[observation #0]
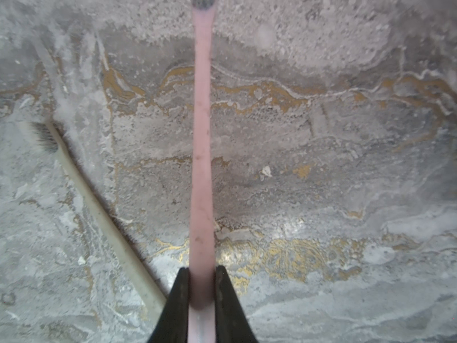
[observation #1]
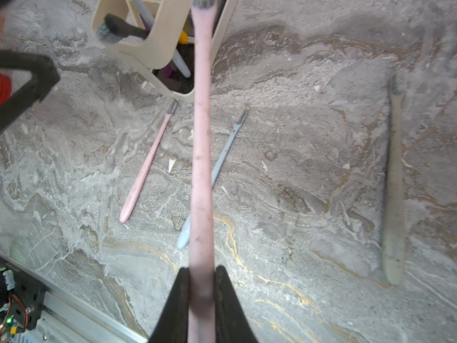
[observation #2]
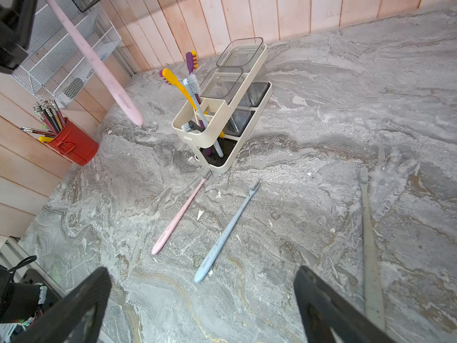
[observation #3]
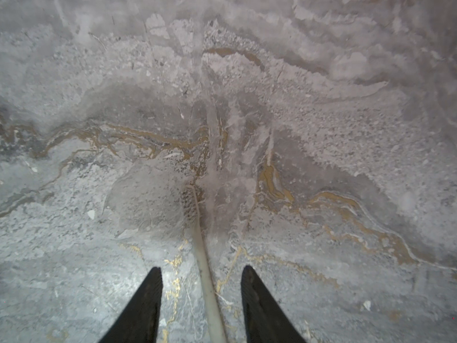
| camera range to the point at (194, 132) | 13 centimeters |
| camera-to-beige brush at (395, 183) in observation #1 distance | 21 centimeters |
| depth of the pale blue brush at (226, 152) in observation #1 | 25 centimeters |
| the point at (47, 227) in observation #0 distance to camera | 13 centimeters |
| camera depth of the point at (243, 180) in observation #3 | 13 centimeters |
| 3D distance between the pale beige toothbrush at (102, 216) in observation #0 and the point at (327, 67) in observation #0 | 17 centimeters |
